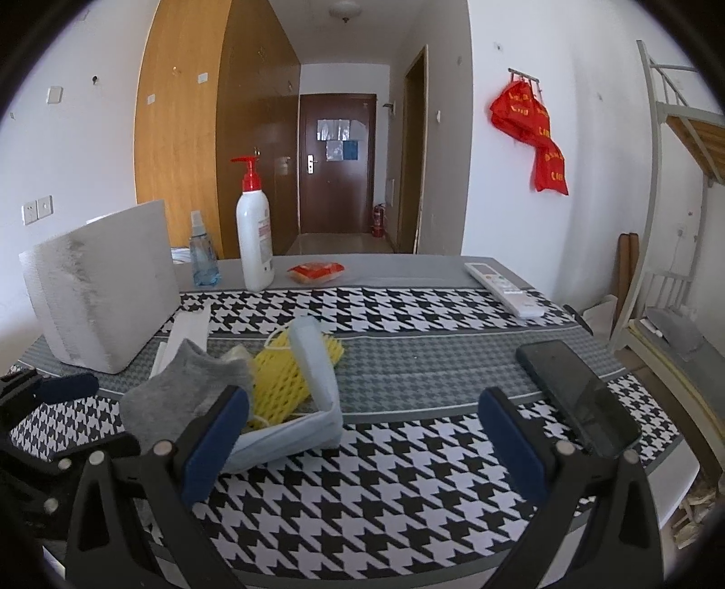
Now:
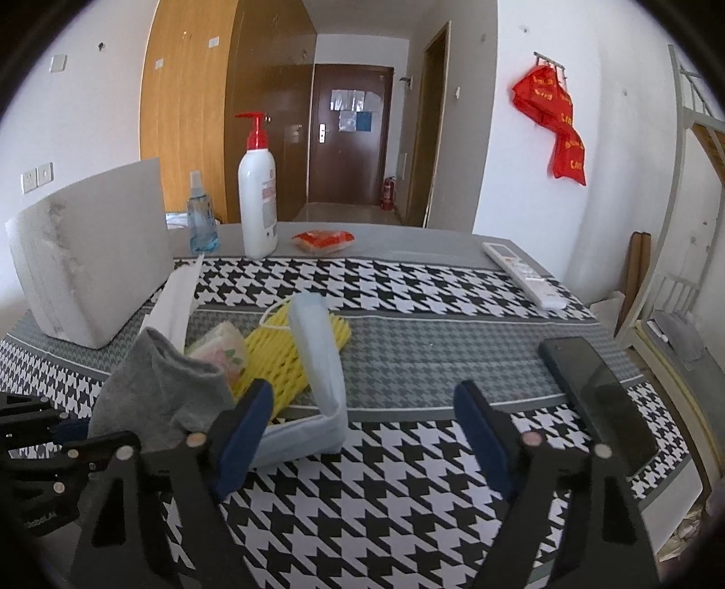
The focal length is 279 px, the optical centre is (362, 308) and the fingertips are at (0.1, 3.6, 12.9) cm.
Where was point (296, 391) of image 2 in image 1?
[298, 401]
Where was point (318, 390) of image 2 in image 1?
[316, 394]
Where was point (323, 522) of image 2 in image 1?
[326, 506]
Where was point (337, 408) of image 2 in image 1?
[333, 405]
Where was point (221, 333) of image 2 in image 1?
[236, 354]
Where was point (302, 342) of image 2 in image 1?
[301, 358]
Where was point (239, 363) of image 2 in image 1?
[251, 378]
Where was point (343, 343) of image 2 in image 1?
[336, 360]
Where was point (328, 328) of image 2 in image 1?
[323, 347]
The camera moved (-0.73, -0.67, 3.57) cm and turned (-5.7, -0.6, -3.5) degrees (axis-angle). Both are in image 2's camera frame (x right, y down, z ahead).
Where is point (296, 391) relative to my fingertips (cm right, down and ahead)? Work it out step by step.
Same point in image 1: (298, 401)
Lens distortion: small
Corrected for the turn = (298, 401) rotated by (5.7, 0.6, 3.5) degrees = (298, 367)
Disparity in y = 367 - 391 = -24 px
Pixels from centre = 367 - 308 = 59 px
Depth = (focal length · move down - pixels from centre · move ahead) / disparity = (279 · (-0.67) - 59 · 3.57) / (-24) = (-186.93 - 210.63) / (-24) = -397.56 / (-24) = 16.6 cm
Right of the camera ≈ -4.2 cm
Down from the camera ≈ 5.2 cm
From the fingertips = (right, down, depth) - fingertips = (-4.2, 5.2, 16.6) - (0.1, 3.6, 12.9) = (-4.3, 1.6, 3.7) cm
Between the fingers? no
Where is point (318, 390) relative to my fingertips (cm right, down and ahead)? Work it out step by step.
Same point in image 1: (316, 394)
Lens distortion: small
Corrected for the turn = (316, 394) rotated by (5.7, 0.6, 3.5) degrees = (316, 362)
Disparity in y = 362 - 390 = -28 px
Pixels from centre = 362 - 308 = 54 px
Depth = (focal length · move down - pixels from centre · move ahead) / disparity = (279 · (-0.67) - 54 · 3.57) / (-28) = (-186.93 - 192.78) / (-28) = -379.71 / (-28) = 13.6 cm
Right of the camera ≈ -2.2 cm
Down from the camera ≈ 4.2 cm
From the fingertips = (right, down, depth) - fingertips = (-2.2, 4.2, 13.6) - (0.1, 3.6, 12.9) = (-2.3, 0.6, 0.7) cm
Between the fingers? maybe
